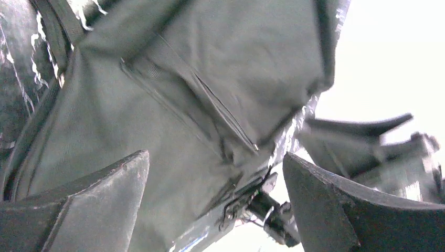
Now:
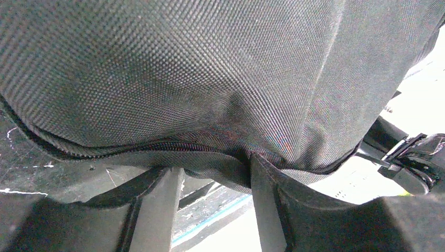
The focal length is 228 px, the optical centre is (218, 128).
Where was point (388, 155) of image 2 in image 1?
[266, 218]
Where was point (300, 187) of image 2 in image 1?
on the gripper
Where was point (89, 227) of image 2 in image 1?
on the gripper
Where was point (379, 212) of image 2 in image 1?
on the gripper
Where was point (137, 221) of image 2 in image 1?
on the gripper
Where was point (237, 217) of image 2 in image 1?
out of view
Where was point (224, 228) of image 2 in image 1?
out of view
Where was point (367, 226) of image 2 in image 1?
on the gripper
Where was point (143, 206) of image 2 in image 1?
on the gripper
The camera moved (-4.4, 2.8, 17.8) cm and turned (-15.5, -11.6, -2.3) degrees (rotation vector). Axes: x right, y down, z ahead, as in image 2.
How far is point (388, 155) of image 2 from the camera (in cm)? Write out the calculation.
In image 1: (266, 218)
Lens distortion: small
Without the rotation = (266, 218) rotated by (15.5, 11.6, 2.3) degrees = (310, 158)
Disparity in x = 310 - 388 = -78 px
Pixels from centre = 310 - 218 = 92 px
Depth = (focal length × move right - pixels from centre × move ahead) / disparity = (228 × (-4.4) - 92 × 17.8) / (-78) = (-1003.2 - 1637.6) / (-78) = -2640.8 / (-78) = 33.9 cm
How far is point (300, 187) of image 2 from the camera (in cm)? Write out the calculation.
In image 1: it moves with the camera, so can't triangulate
Estimated depth ≈ 8.7 cm
